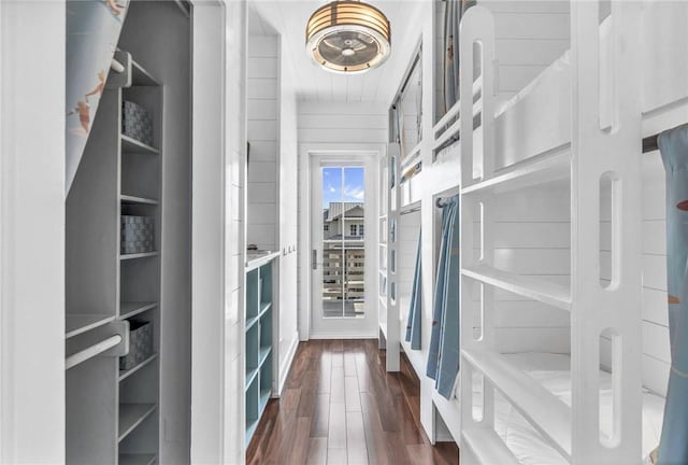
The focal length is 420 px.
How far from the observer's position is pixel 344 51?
234 cm

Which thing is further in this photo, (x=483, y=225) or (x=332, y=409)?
(x=332, y=409)

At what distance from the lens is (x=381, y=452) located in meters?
2.21

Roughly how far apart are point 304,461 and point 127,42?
2100 millimetres

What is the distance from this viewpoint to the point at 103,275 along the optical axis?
4.67ft

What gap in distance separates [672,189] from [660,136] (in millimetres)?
107

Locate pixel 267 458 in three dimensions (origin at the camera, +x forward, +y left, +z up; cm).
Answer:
(217, 40, -116)

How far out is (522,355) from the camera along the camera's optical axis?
2088 mm

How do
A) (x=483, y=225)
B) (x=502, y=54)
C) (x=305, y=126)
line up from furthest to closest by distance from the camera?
(x=305, y=126) → (x=502, y=54) → (x=483, y=225)

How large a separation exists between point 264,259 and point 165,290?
0.91 metres

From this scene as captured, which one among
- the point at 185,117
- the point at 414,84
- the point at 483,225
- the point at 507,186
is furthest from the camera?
the point at 414,84

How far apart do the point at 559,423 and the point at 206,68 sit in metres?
1.62

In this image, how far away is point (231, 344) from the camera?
69.8 inches

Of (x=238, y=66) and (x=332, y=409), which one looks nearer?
(x=238, y=66)

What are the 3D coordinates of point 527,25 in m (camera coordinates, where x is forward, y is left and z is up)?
(2.07, -0.90, 1.02)

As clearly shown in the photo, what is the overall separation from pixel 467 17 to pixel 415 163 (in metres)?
1.60

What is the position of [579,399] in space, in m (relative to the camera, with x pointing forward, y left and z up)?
(0.77, -0.43, -0.31)

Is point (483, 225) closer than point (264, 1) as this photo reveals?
Yes

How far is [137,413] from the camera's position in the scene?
64.8 inches

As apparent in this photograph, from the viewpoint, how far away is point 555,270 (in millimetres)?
2086

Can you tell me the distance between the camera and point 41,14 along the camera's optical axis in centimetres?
68

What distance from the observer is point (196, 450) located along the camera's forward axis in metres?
1.63

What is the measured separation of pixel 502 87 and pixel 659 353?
138cm
